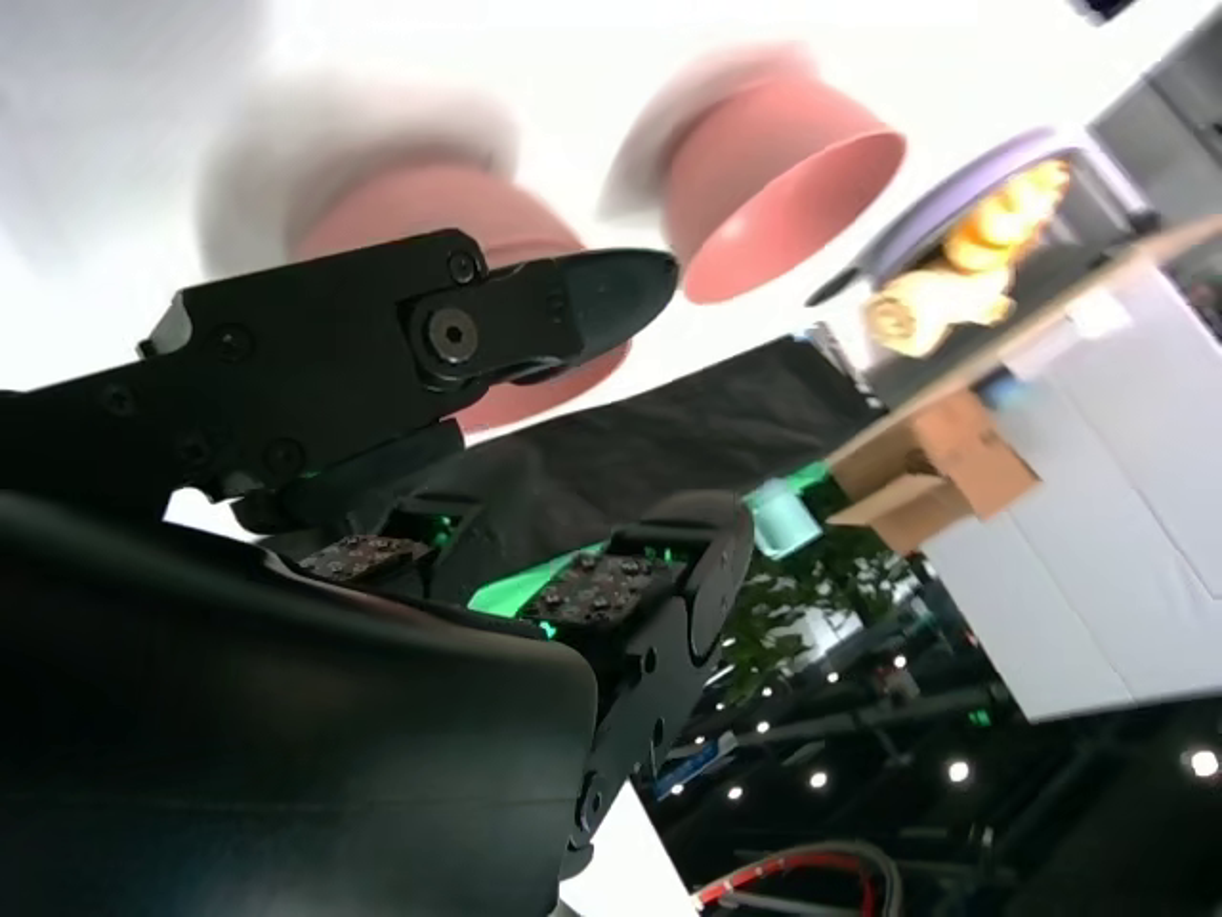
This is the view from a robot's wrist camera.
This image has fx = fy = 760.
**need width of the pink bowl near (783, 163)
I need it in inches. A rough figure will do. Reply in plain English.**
The span of the pink bowl near (783, 163) from edge to edge is 4 inches.

